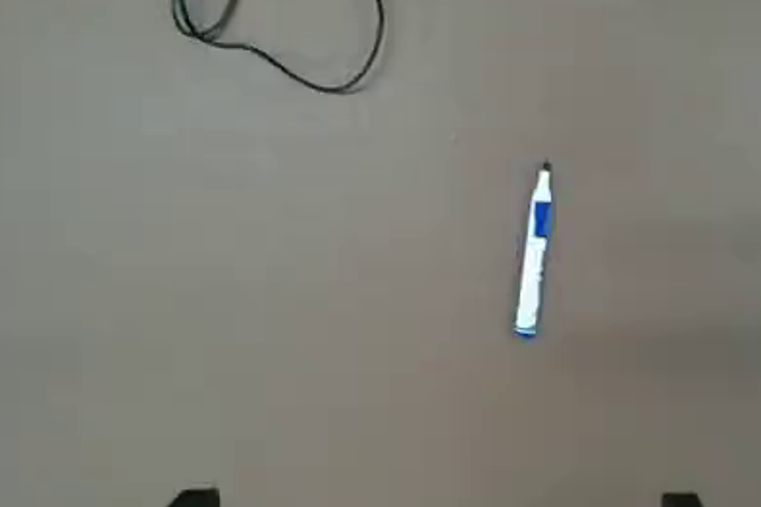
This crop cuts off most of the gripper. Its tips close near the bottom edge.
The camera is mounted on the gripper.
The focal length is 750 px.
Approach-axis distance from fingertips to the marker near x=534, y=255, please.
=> 432 millimeters
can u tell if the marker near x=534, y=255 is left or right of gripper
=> Right
